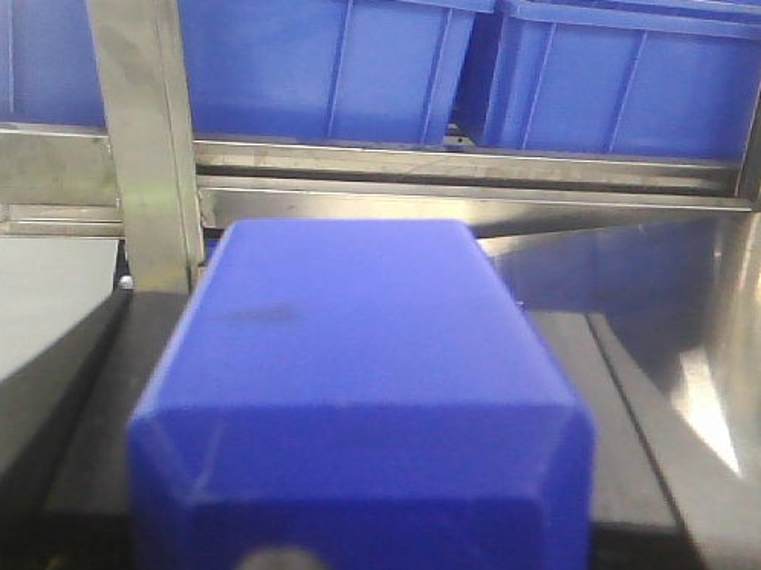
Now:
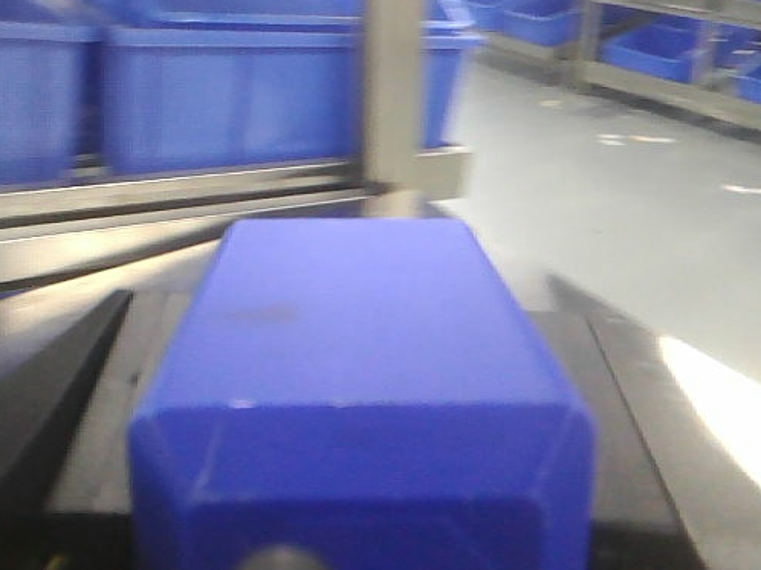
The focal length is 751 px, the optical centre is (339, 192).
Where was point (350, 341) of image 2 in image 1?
moved
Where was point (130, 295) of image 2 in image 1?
on the gripper
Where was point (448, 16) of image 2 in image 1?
out of view
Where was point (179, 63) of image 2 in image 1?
[572, 41]
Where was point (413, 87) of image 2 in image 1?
out of view
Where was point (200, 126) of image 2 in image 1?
[578, 108]
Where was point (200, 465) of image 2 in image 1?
on the gripper
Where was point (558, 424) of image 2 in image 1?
on the gripper
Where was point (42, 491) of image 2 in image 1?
on the gripper
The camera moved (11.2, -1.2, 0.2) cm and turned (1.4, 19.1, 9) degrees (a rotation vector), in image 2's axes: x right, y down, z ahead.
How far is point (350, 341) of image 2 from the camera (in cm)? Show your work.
Match in image 1: it moved, so can't triangulate
Estimated depth ≈ 8.0 cm
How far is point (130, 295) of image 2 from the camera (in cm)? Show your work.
Match in image 1: it moves with the camera, so can't triangulate
Estimated depth ≈ 11.7 cm
